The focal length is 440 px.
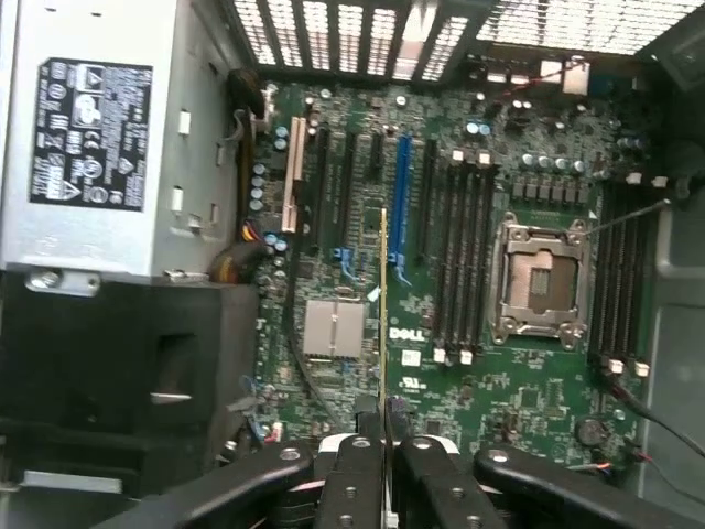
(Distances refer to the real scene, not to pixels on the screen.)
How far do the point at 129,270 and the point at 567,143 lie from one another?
12.75 inches

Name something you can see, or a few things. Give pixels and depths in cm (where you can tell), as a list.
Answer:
- empty processor socket [540, 282]: 33.7 cm
- motherboard [518, 408]: 34.0 cm
- ram [383, 309]

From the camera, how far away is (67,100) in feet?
0.62

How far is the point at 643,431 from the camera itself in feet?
1.10

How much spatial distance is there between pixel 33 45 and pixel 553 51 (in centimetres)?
31.1

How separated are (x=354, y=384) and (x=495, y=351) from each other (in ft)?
0.37

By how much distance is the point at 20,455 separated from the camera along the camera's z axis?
0.19 meters

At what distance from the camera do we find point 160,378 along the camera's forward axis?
0.658 ft

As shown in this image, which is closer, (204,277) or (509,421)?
(204,277)

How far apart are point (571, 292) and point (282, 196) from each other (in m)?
0.24

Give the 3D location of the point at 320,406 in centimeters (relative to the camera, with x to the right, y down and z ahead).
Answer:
(-2.4, 10.6, 33.6)

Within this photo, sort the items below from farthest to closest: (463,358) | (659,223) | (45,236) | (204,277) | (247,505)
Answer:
(659,223) > (463,358) > (204,277) > (45,236) > (247,505)

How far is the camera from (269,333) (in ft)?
1.10

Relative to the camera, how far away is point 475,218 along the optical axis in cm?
33.6

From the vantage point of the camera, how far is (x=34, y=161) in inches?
7.41

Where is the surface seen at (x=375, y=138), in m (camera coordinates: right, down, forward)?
(0.018, -0.099, 0.328)

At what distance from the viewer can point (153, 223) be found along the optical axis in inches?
7.52

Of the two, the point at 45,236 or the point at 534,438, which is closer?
the point at 45,236
